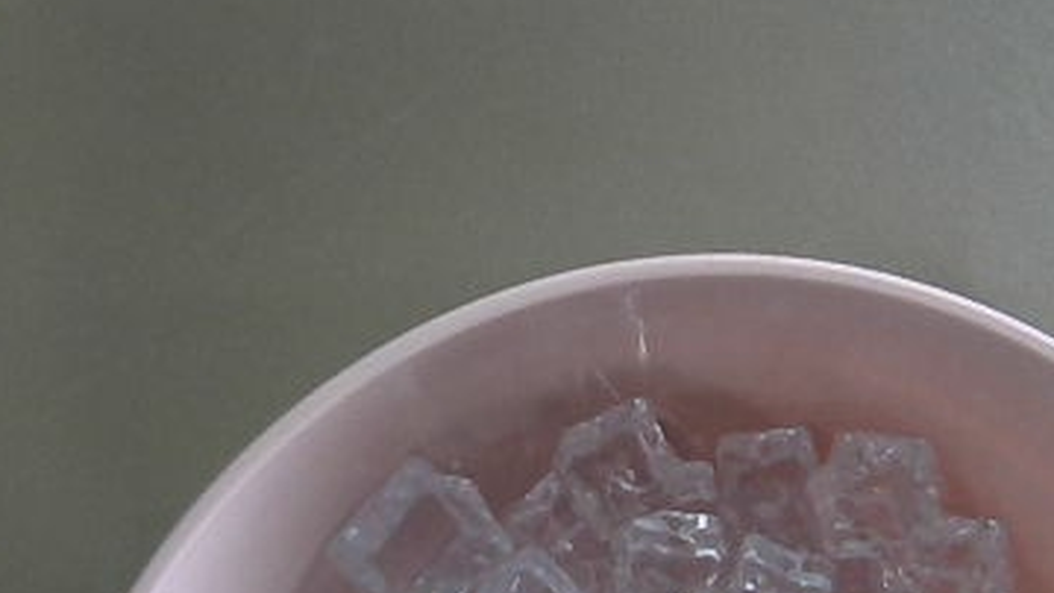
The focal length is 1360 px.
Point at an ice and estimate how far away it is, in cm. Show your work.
Pixel: (418, 541)
Opposite edges: (375, 497), (467, 588)
Size in the image = √((467 − 375)² + (588 − 497)²) = 129 px
Physical size ≈ 2.5 cm
Depth = focal length × physical size ÷ size in the image = 1360 × 2.5 ÷ 129 = 26.4 cm
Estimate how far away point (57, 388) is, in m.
0.302
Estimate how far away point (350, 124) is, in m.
0.309
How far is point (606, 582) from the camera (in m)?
0.260
